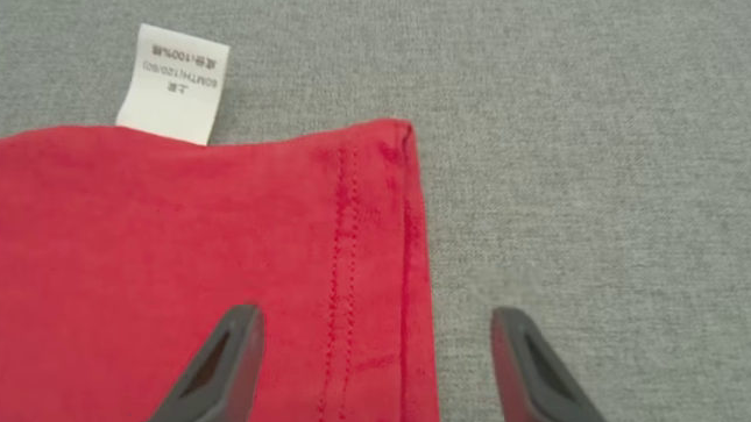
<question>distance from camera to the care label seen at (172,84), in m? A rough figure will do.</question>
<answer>0.17 m</answer>
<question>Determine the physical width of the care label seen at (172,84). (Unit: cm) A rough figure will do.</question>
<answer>3 cm</answer>
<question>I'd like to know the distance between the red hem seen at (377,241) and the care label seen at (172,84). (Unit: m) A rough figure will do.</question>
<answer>0.08 m</answer>
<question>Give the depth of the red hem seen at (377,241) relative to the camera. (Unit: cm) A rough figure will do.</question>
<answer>15 cm</answer>
